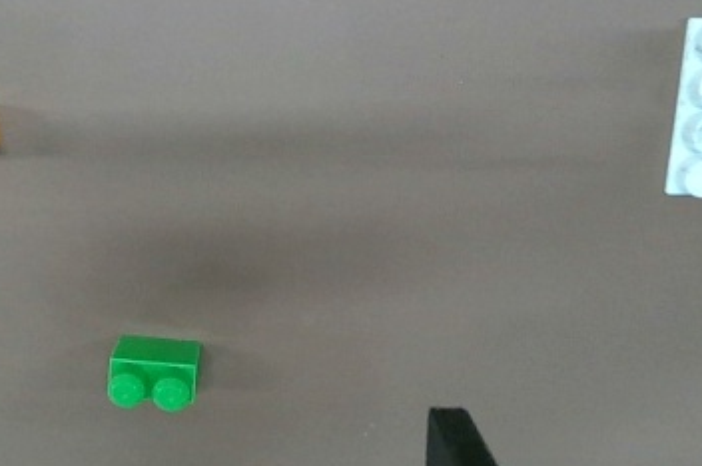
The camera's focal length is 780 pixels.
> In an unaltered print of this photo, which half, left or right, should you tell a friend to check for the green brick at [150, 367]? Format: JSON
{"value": "left"}
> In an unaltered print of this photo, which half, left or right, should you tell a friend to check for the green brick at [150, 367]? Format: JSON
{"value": "left"}
